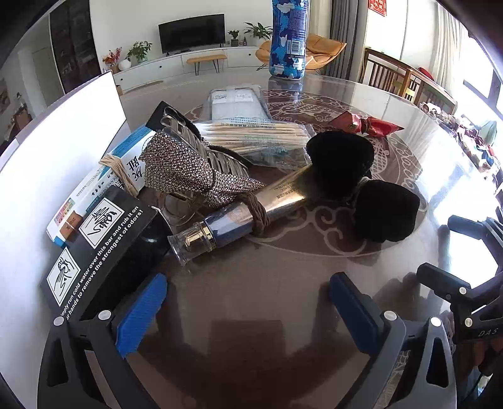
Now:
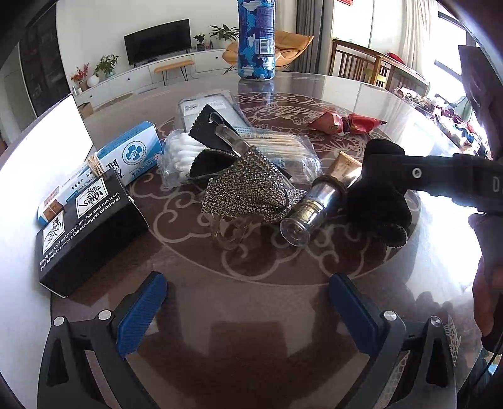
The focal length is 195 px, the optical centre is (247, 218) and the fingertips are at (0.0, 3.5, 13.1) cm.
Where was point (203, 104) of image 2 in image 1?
[232, 95]
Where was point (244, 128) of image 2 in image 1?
[265, 119]
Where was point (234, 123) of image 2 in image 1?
[257, 115]
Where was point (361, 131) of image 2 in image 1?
[378, 133]
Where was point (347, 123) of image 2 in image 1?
[365, 124]
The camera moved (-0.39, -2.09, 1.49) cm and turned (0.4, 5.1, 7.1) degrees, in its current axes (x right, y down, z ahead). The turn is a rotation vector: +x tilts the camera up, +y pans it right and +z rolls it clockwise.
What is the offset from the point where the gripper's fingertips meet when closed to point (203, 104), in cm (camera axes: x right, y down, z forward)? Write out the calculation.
Same point in image 1: (232, 95)
Lens distortion: too large to triangulate
Depth ~ 24.8 cm
Right of the camera ~ -6.4 cm
Down from the camera ~ -16.8 cm
From the fingertips = (right, down, depth) - fingertips = (-6.4, -16.8, 24.8) - (0.0, 3.5, 13.1) = (-6.4, -20.3, 11.7) cm
If I closed now, would that point be between the fingertips? no
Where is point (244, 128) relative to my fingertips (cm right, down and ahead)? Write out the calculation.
Same point in image 1: (265, 119)
Lens distortion: small
With the camera's turn undone = (265, 119) rotated by (-0.4, -5.1, -7.1) degrees = (235, 120)
Parallax in x = 235 - 244 = -9 px, too small to triangulate
Depth ~ 20.1 cm
Right of the camera ~ -0.3 cm
Down from the camera ~ -10.0 cm
From the fingertips = (right, down, depth) - fingertips = (-0.3, -10.0, 20.1) - (0.0, 3.5, 13.1) = (-0.3, -13.5, 7.0) cm
If I closed now, would that point be between the fingertips? no
